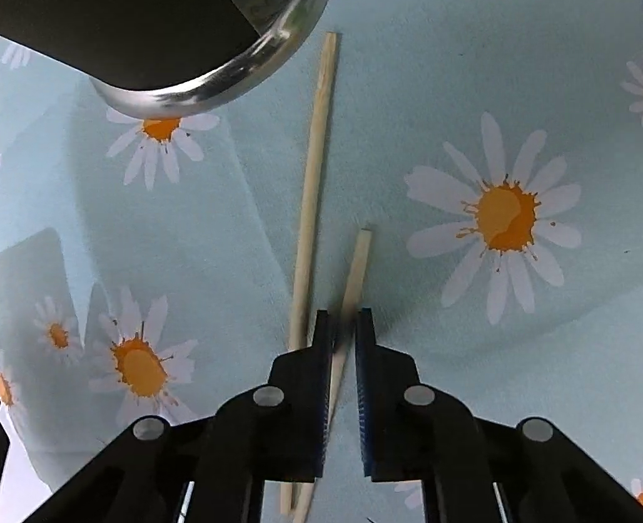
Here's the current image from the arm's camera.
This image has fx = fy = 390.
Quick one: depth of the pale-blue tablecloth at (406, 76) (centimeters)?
Approximately 11.7cm.
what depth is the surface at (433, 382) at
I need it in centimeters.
Approximately 12.8cm.
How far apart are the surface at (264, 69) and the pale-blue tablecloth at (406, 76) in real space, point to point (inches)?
Approximately 2.0in.
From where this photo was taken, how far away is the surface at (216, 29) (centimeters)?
Approximately 9.6cm.
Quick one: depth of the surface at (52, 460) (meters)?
Approximately 0.170m.
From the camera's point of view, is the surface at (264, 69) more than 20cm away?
No.
